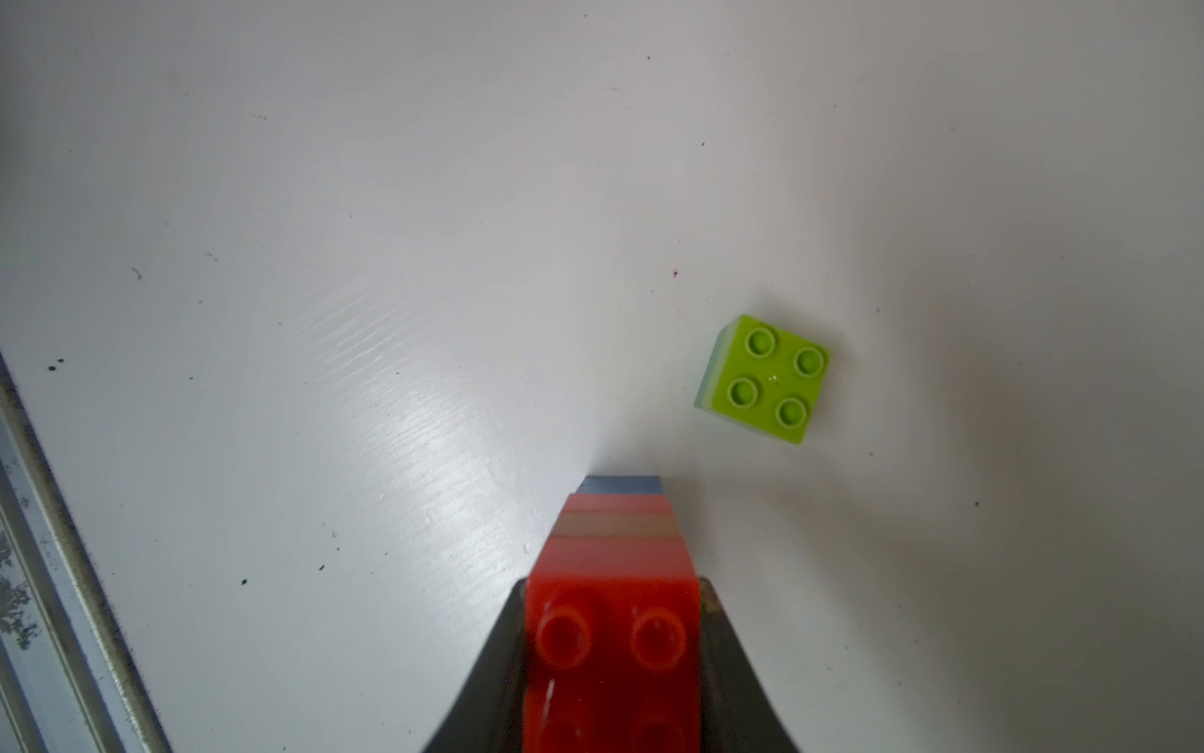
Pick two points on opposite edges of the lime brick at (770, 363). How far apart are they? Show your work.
Real span ~ 3.2 cm
Opposite edges: (745, 425), (784, 330)
Span in the image = sqrt((784 - 745)**2 + (425 - 330)**2) = 103 px
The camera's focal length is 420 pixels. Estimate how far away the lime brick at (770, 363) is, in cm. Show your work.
Depth = focal length * real span / span in the image = 420 * 3.2 / 103 = 13.0 cm
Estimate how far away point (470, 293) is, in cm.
18.0
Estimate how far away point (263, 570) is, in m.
0.176
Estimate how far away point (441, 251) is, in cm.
18.1
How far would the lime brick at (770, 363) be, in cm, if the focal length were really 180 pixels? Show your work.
Depth = focal length * real span / span in the image = 180 * 3.2 / 103 = 5.6 cm
